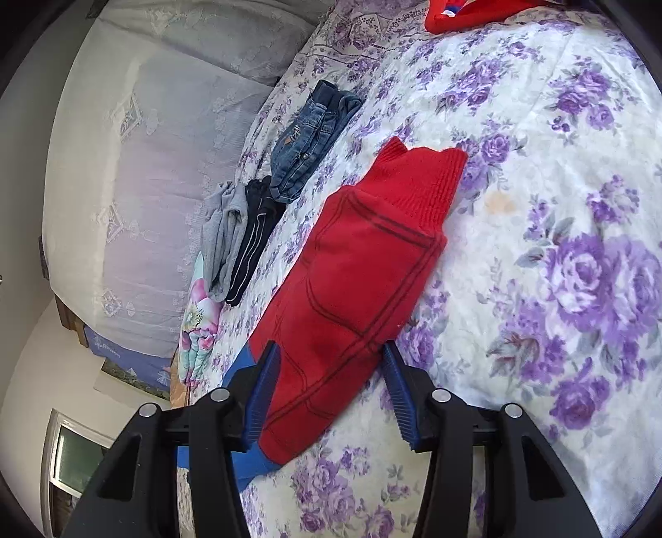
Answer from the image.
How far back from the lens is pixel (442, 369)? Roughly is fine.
9 centimeters

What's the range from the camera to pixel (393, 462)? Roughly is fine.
9 centimeters

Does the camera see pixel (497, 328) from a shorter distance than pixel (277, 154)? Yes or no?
yes

